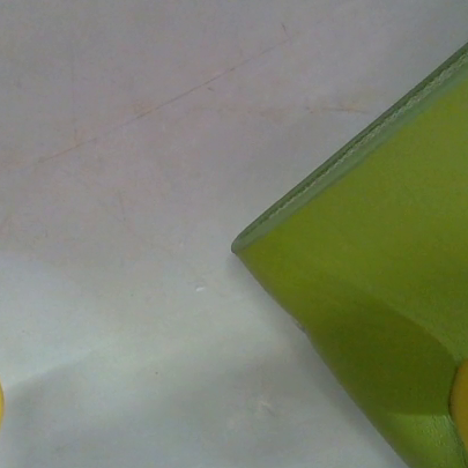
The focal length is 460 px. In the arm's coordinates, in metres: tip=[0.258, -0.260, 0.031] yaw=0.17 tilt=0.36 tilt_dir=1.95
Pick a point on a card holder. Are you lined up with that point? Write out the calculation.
Card holder: pixel (450, 228)
Where the gripper would land: (231, 352)
Offset right in the image ≈ 0.042 m
Offset up in the image ≈ 0.032 m
Image right, in the arm's axes = (cos(yaw), sin(yaw)) = (cos(0.17), sin(0.17)) = (0.986, 0.169)
Image up, in the arm's axes = (-sin(yaw), cos(yaw)) = (-0.169, 0.986)
Move = offset right · image right + offset up · image up = 0.042 · (0.986, 0.169) + 0.032 · (-0.169, 0.986) = (0.036, 0.039) m
Goal = tip + move = (0.258, -0.260) + (0.036, 0.039) = (0.294, -0.221) m
Distance to move = √(0.036² + 0.039²) = 0.053 m
Lined up (within 0.02 m)? 0.053 ≥ 0.02, so no
